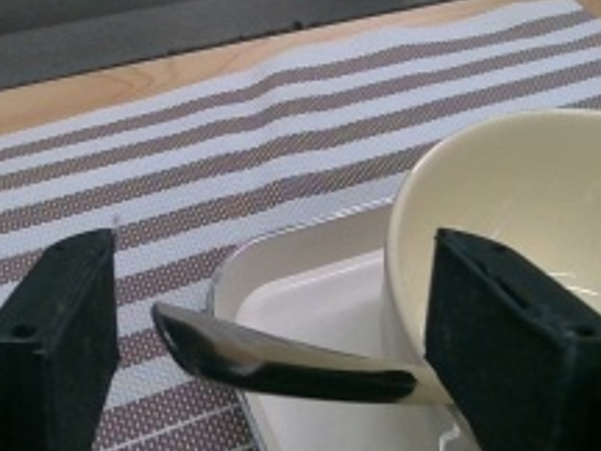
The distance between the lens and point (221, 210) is 9 in.
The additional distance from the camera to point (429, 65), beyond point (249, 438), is 5 in.
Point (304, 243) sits 8 in from the camera.
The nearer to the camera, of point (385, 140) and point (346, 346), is point (346, 346).
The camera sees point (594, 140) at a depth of 7 in.
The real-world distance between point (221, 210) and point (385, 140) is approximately 3 in.
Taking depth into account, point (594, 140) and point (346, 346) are 4 in apart.
